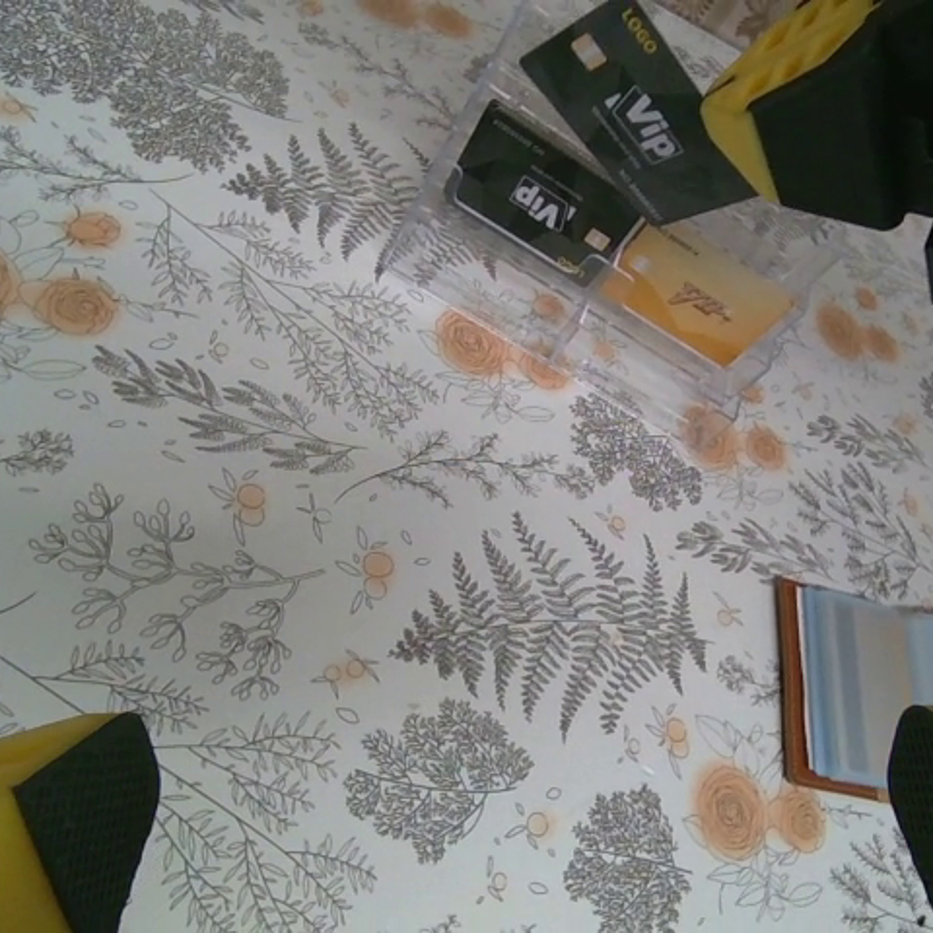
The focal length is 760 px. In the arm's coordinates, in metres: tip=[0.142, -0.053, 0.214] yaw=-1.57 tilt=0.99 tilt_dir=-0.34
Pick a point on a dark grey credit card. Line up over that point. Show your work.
Dark grey credit card: pixel (626, 107)
Going straight down, the gripper lands at: (252, 807)
Gap right in the picture ≈ 0.076 m
Gap up in the picture ≈ 0.221 m
Picture right, in the arm's axes = (cos(yaw), sin(yaw)) = (cos(-1.57), sin(-1.57)) = (0.001, -1.000)
Picture up, in the arm's axes = (-sin(yaw), cos(yaw)) = (1.000, 0.001)
Move = gap right × picture right + gap up × picture up = 0.076 × (0.001, -1.000) + 0.221 × (1.000, 0.001) = (0.221, -0.076) m
Target = tip + move = (0.142, -0.053) + (0.221, -0.076) = (0.363, -0.129) m
Distance to move = √(0.221² + (-0.076)²) = 0.234 m
Lined up before moving (within 0.02 m)? 0.234 ≥ 0.02, so no
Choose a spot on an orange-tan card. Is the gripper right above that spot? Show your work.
Orange-tan card: pixel (704, 296)
Going straight down, the gripper lands at: (252, 807)
Gap right in the picture ≈ 0.186 m
Gap up in the picture ≈ 0.242 m
Picture right, in the arm's axes = (cos(yaw), sin(yaw)) = (cos(-1.57), sin(-1.57)) = (0.001, -1.000)
Picture up, in the arm's axes = (-sin(yaw), cos(yaw)) = (1.000, 0.001)
Move = gap right × picture right + gap up × picture up = 0.186 × (0.001, -1.000) + 0.242 × (1.000, 0.001) = (0.242, -0.186) m
Target = tip + move = (0.142, -0.053) + (0.242, -0.186) = (0.384, -0.239) m
Distance to move = √(0.242² + (-0.186)²) = 0.305 m
Lined up (within 0.02 m)? 0.305 ≥ 0.02, so no
